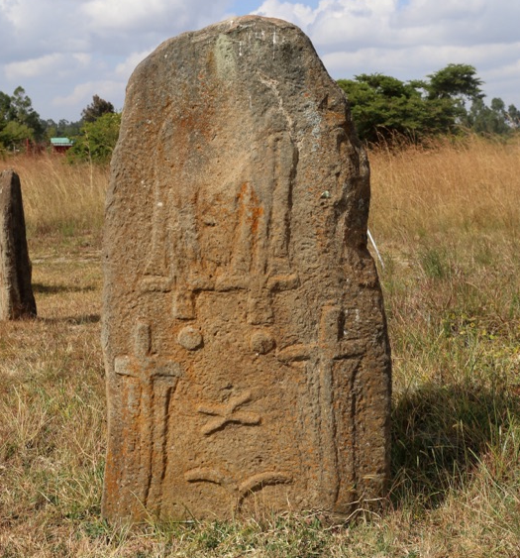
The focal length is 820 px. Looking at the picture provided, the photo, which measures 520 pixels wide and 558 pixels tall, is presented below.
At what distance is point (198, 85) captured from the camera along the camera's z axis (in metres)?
2.64

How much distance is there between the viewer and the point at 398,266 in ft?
21.2

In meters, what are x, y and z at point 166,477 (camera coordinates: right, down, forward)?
(-0.31, 0.66, 2.75)

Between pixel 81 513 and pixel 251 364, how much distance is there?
32.7 inches

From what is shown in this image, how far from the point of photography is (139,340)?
2684 millimetres

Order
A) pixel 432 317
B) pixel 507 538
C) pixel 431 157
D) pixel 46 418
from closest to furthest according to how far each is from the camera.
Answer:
pixel 507 538, pixel 46 418, pixel 432 317, pixel 431 157

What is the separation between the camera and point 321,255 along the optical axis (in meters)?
2.62

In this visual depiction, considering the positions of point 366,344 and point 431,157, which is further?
point 431,157

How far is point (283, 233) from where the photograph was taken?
8.64 feet

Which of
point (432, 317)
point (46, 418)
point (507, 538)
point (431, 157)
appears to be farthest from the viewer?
point (431, 157)

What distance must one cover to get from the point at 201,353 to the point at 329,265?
1.66ft

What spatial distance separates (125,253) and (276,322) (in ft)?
1.79

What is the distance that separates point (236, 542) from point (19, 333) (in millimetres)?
3164

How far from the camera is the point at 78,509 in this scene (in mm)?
2888

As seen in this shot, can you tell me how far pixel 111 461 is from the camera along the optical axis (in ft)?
9.03

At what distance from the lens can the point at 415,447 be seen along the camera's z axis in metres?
3.16

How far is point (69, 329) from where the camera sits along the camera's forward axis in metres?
5.54

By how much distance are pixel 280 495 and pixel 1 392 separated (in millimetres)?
1908

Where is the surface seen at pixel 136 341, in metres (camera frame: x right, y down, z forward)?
(-0.41, 0.20, 2.69)

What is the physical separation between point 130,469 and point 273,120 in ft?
4.06

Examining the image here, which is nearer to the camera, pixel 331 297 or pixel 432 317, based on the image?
pixel 331 297

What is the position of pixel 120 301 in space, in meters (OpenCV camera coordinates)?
(-0.46, 0.07, 2.69)

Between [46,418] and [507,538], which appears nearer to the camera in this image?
[507,538]
